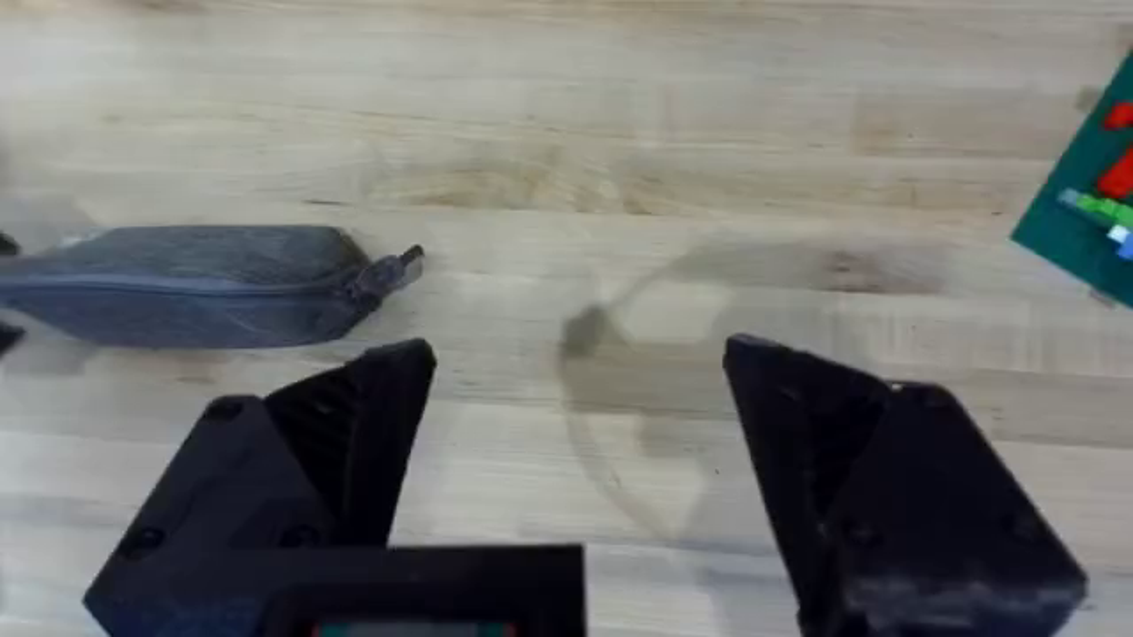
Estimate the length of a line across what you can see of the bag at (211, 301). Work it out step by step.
Actual size ≈ 8.0 cm
Endpoints: (211, 225), (211, 347)
Size in pixels = 347 − 225 = 122 px
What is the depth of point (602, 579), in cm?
43.9
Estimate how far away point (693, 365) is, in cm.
43.5
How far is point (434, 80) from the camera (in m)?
0.453
